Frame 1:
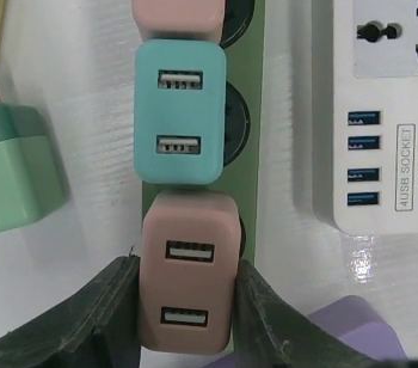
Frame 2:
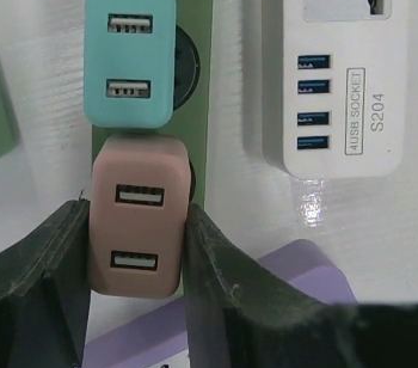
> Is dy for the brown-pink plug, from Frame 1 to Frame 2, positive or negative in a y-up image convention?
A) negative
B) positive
B)
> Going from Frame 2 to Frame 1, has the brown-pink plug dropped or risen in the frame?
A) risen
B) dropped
B)
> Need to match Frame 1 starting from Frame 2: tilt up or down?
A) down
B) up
B)
